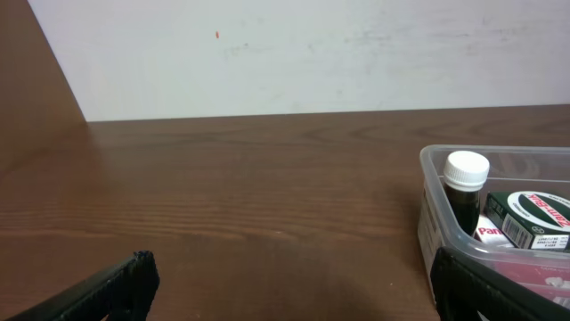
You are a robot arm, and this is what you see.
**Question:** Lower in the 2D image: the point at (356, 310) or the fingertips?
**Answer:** the point at (356, 310)

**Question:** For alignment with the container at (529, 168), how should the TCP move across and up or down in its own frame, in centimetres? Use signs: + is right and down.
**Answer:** (23.1, 5.5)

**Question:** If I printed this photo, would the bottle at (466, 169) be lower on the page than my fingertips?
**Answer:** no

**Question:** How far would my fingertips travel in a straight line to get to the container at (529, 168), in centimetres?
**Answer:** 29.4

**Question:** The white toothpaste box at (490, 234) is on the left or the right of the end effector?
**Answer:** right

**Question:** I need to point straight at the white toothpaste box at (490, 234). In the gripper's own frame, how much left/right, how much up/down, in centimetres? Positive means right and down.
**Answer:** (18.2, 10.0)

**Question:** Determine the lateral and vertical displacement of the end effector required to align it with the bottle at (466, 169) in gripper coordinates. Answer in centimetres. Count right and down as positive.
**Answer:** (13.6, 2.9)

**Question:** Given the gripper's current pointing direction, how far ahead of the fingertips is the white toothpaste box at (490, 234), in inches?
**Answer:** 5.2

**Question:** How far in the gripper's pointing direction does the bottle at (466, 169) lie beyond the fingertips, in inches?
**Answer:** 4.8

